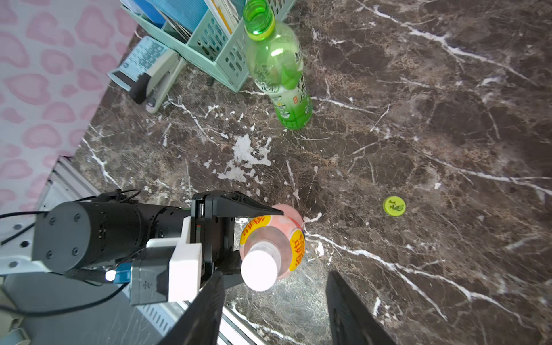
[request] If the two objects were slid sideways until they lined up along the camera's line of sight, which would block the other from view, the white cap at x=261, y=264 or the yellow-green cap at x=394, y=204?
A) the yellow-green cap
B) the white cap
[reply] B
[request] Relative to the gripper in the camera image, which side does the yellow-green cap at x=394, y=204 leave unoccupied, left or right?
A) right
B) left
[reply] B
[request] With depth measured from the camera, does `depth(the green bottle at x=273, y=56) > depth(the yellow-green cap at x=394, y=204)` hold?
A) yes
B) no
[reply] B
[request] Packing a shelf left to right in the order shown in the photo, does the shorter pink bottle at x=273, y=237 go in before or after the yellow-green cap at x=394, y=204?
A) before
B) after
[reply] A
